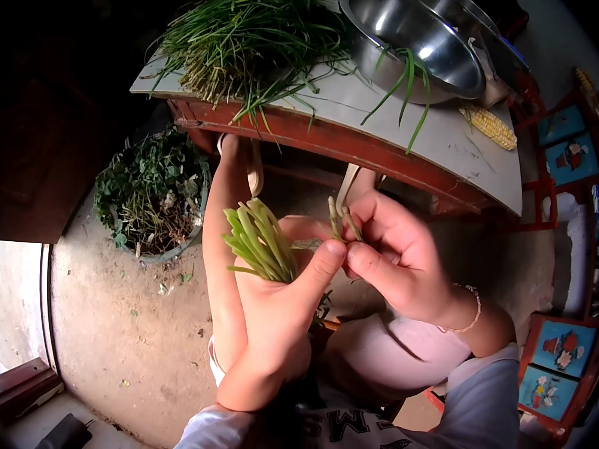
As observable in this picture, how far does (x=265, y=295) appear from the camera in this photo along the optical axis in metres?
0.14

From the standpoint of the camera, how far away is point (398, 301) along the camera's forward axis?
0.13 m

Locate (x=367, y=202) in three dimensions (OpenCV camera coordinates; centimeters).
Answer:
(4.4, -1.4, 14.3)

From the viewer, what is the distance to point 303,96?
282 millimetres

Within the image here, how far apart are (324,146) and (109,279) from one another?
1.01 m

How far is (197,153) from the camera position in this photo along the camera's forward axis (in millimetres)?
538

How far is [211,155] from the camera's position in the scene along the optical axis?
1.807ft

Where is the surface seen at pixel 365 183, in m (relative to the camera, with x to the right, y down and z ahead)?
(0.157, -0.098, 0.529)

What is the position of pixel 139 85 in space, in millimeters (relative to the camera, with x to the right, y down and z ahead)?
(-262, -234, 261)

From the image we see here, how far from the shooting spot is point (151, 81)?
0.27m

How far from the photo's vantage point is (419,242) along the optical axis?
13.2 centimetres

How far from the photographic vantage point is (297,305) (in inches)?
5.33

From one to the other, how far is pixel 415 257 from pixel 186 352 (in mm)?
951

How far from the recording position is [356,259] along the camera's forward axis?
0.14m

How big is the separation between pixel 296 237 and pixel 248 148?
0.45m

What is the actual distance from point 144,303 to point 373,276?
37.02 inches

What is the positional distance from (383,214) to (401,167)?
0.32 meters
